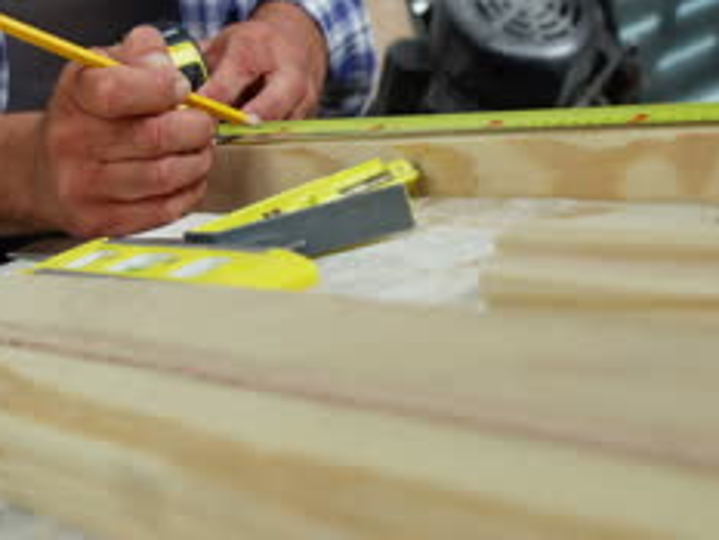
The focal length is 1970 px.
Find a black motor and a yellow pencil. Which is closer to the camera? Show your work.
Black motor: at (507, 41), depth ≈ 190.5 cm
Yellow pencil: at (81, 54), depth ≈ 117.6 cm
Depths: 117.6 < 190.5
Closer to the camera: yellow pencil
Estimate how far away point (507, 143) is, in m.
1.069
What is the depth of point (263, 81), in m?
1.368
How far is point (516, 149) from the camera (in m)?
1.064
